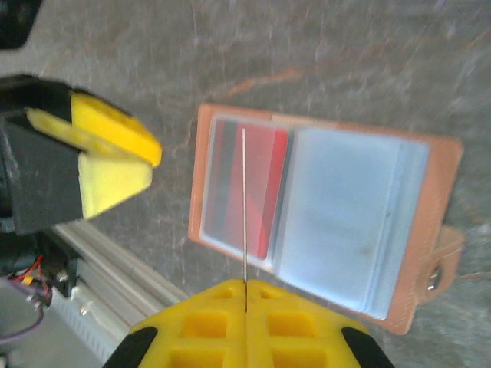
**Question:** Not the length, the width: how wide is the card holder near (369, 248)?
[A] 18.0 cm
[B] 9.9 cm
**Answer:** B

